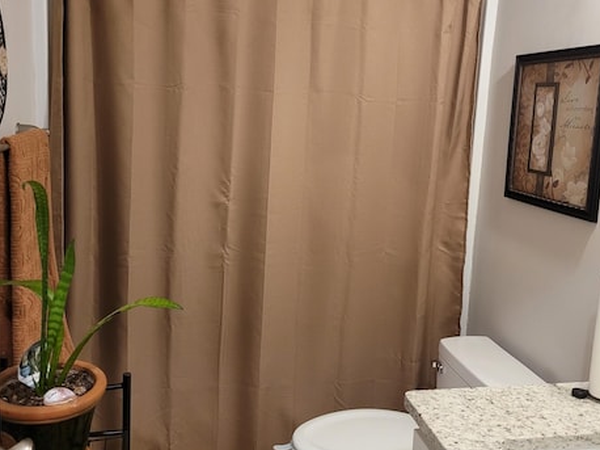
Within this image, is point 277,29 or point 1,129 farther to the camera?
point 277,29

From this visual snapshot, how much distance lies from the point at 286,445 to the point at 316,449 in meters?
0.32

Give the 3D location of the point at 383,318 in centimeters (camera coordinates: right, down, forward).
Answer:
(32, 35, 229)

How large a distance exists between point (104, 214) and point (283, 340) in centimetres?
76

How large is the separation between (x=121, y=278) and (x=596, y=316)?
4.89ft

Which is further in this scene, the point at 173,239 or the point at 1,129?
the point at 173,239

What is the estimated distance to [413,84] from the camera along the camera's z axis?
7.05ft

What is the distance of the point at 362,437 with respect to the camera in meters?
1.92

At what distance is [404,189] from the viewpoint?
86.8 inches

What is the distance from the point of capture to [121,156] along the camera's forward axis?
2.02 m

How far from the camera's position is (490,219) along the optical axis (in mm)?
2183

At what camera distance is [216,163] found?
2.08m

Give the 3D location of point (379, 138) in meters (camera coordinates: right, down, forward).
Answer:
(0.29, -0.31, 2.16)

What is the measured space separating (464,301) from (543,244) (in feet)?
1.85

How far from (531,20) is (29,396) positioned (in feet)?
5.77

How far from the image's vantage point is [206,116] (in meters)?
2.05

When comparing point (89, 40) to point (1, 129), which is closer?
point (1, 129)

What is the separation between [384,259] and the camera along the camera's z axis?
225 cm

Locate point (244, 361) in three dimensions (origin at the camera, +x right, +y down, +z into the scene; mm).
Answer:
(-201, 495, 2237)

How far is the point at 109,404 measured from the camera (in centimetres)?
218

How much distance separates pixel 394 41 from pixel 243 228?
0.85 metres
